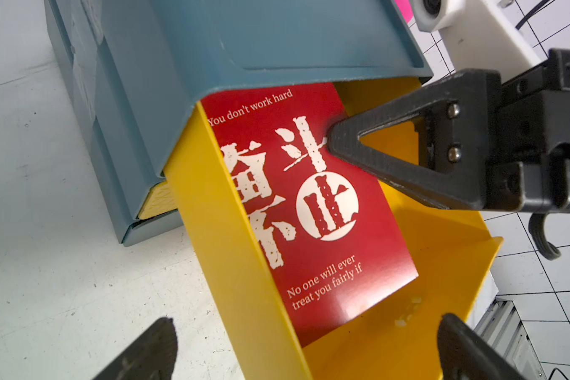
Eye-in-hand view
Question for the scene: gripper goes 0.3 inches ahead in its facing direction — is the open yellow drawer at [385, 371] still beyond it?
yes
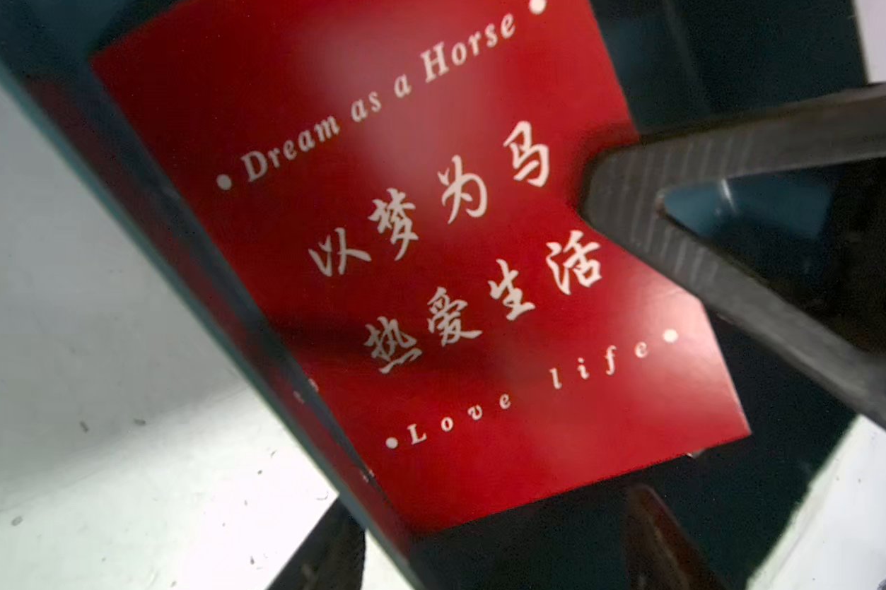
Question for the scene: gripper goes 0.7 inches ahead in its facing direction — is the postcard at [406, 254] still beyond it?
yes
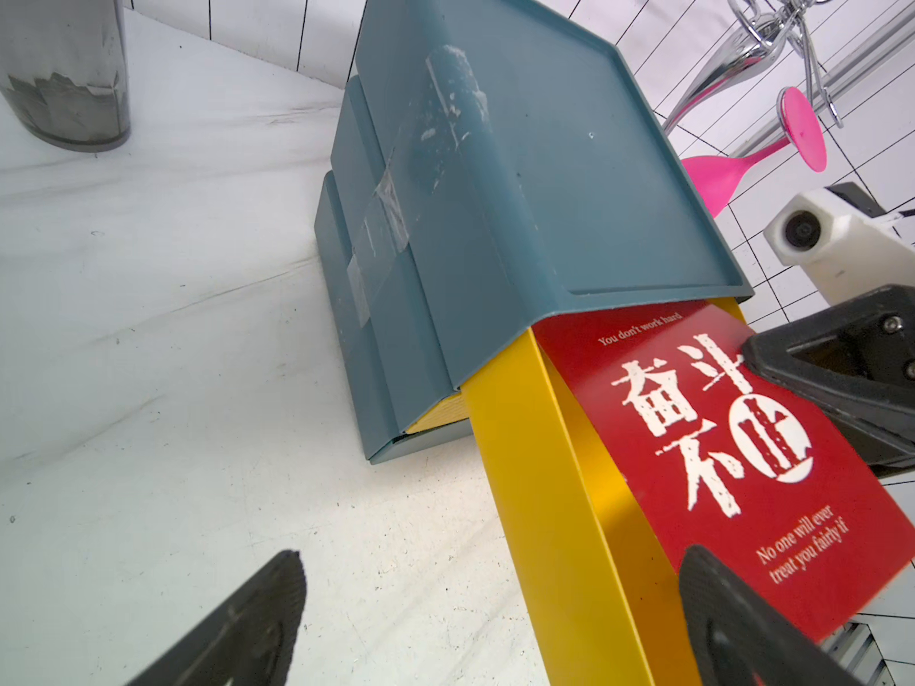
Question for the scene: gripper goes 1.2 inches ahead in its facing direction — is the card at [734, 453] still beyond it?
yes
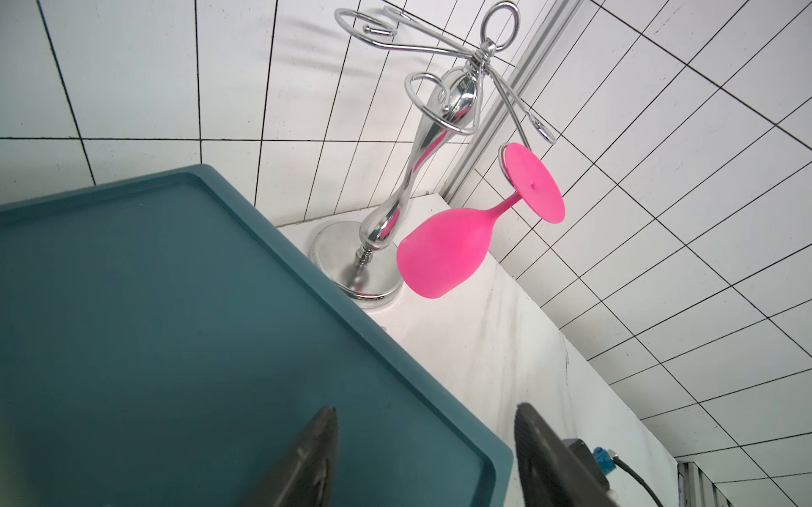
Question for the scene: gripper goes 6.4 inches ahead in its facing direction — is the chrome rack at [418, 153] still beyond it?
yes
